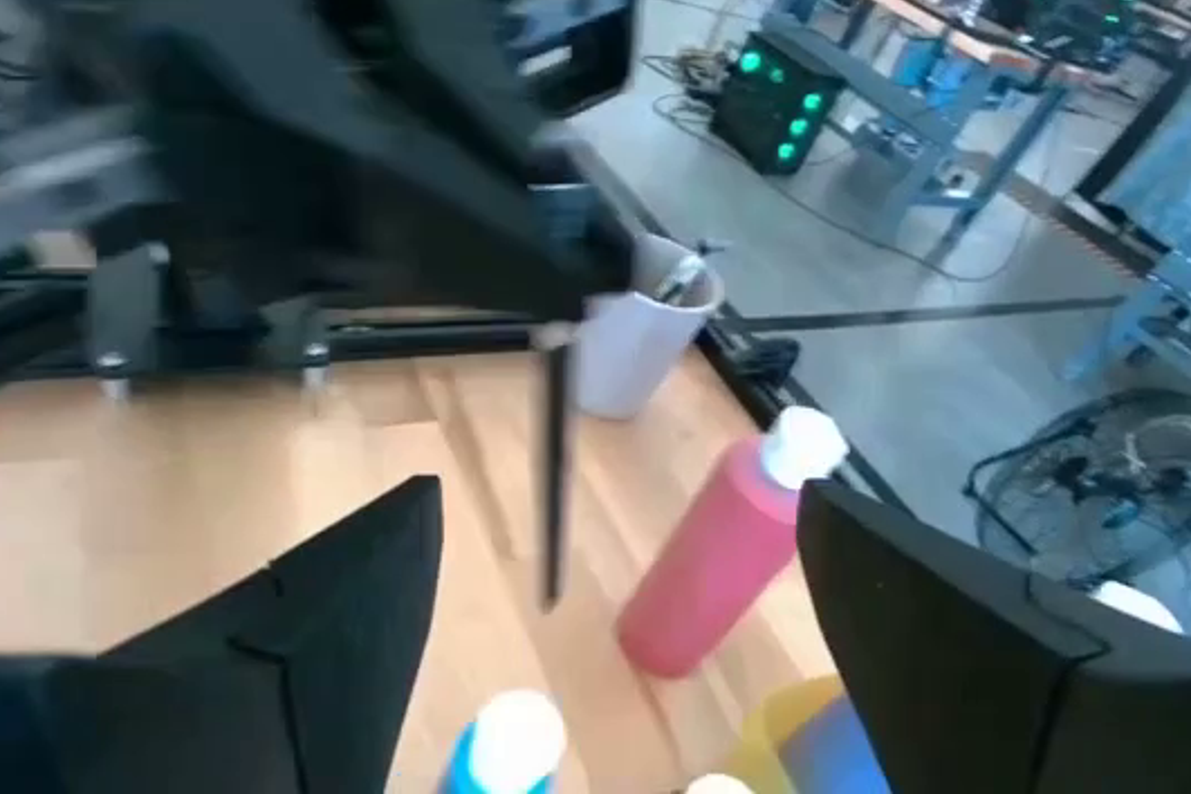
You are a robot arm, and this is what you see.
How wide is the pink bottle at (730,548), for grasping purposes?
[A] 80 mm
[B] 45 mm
B
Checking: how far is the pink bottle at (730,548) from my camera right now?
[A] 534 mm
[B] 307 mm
B
